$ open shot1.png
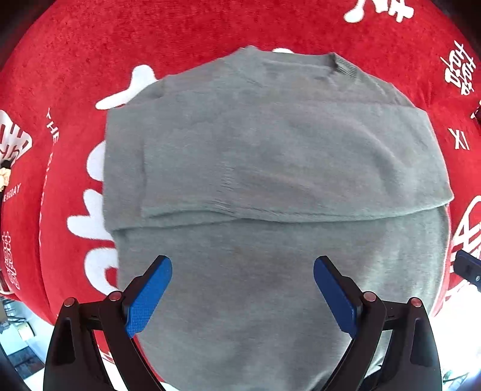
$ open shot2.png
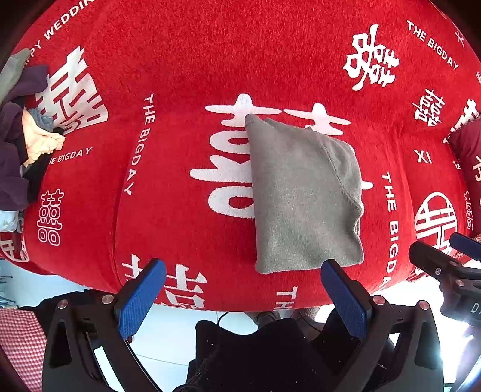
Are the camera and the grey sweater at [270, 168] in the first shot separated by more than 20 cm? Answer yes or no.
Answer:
No.
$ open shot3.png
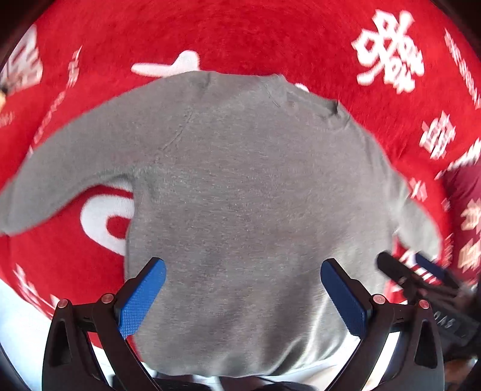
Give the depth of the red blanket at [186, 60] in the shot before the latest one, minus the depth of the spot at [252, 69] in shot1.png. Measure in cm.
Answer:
13.5 cm.
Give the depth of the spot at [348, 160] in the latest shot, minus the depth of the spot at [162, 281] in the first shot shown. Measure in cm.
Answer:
17.8 cm.
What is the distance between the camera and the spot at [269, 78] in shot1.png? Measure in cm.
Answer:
18.0 cm.
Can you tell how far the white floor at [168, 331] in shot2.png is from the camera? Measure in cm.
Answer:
74.5 cm.
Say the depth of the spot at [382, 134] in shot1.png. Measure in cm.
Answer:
15.6 cm.
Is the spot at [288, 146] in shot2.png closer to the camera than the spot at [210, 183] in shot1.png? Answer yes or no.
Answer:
No.
